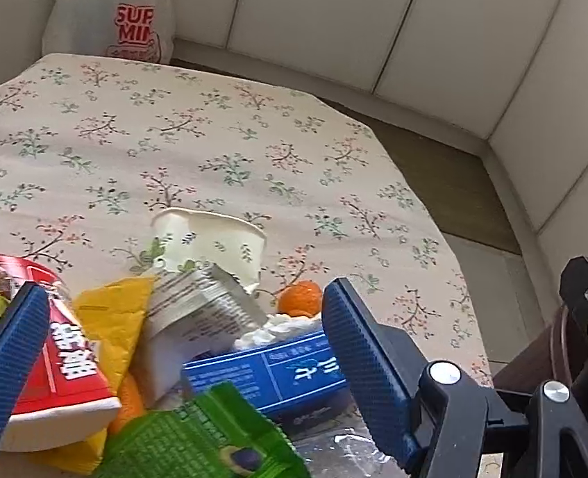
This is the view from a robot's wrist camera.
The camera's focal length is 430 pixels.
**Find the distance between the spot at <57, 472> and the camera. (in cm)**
19.6 cm.

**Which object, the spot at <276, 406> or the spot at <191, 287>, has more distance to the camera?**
The spot at <191, 287>.

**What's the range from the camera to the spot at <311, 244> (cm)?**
39.3 cm.

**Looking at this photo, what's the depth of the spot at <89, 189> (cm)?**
34.2 cm.

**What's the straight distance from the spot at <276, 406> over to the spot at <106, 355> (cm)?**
9.7 cm.

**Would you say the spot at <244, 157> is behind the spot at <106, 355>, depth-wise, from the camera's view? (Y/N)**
Y.

